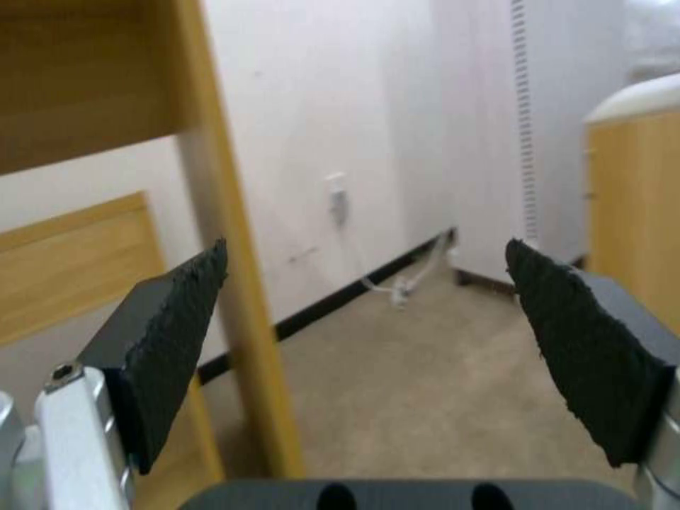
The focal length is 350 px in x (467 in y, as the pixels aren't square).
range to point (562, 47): 91.1 cm
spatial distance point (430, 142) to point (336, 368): 91.3 cm
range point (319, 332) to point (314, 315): 9.9 cm
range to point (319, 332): 121.1 cm
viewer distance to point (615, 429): 8.1 cm
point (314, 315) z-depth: 130.2 cm
